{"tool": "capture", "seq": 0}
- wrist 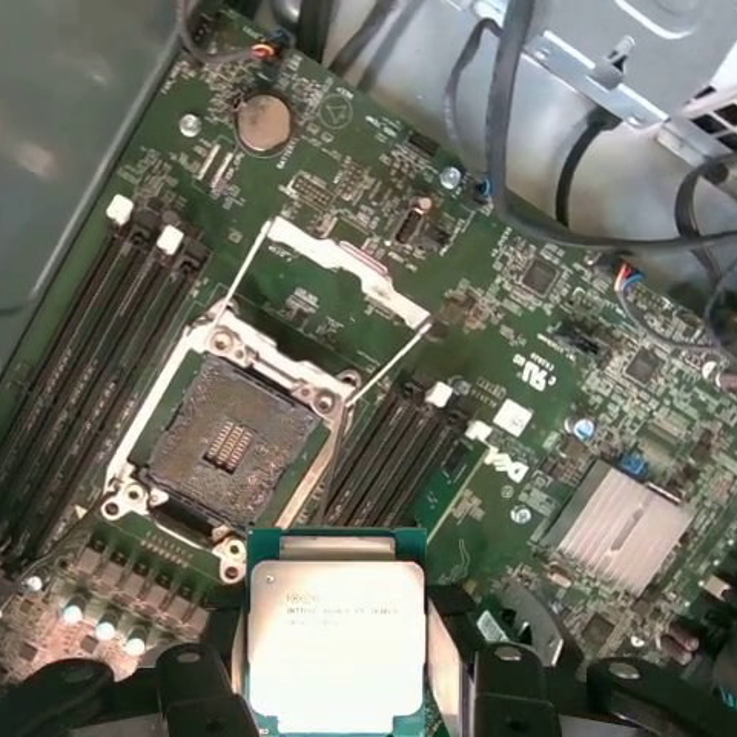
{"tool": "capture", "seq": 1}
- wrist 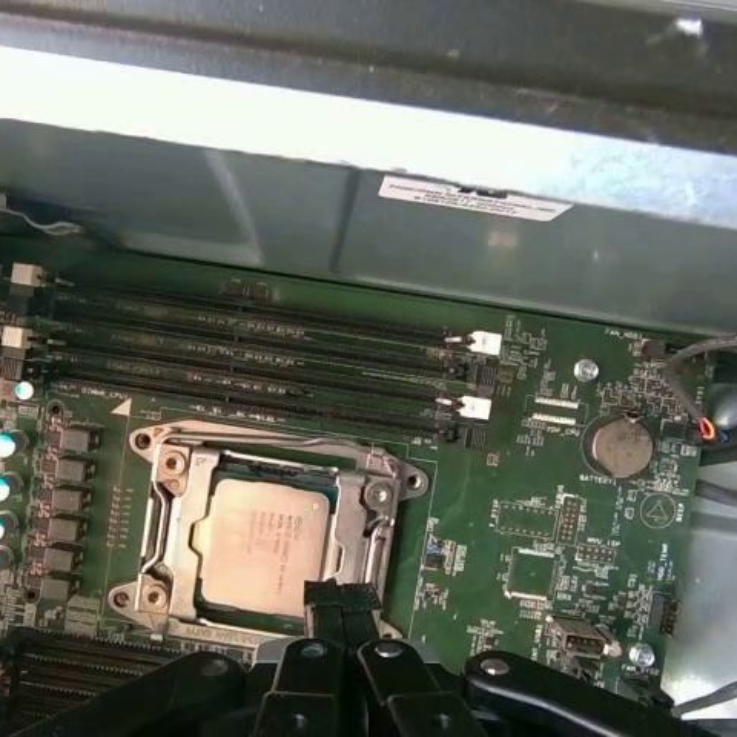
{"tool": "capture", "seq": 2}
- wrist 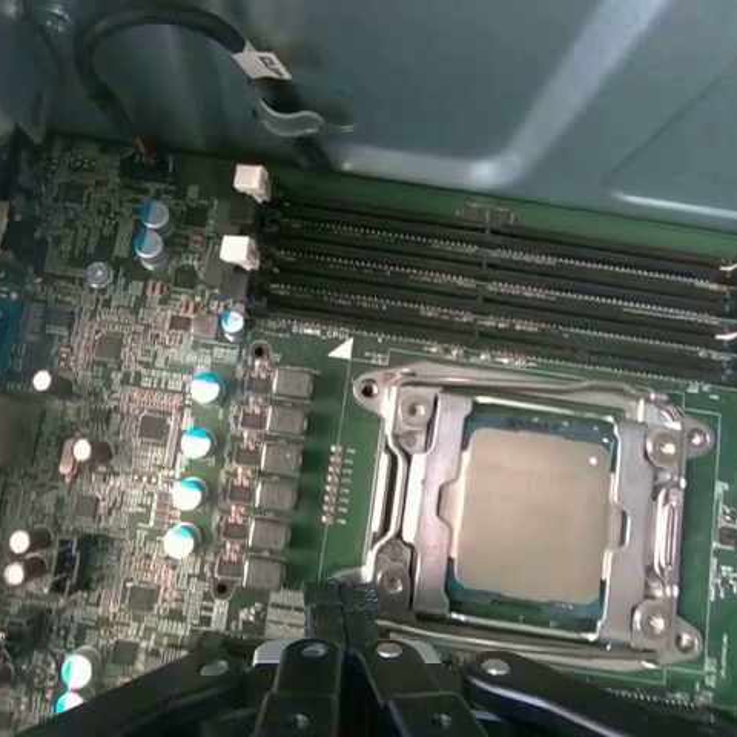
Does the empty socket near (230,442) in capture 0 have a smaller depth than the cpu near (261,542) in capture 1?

no

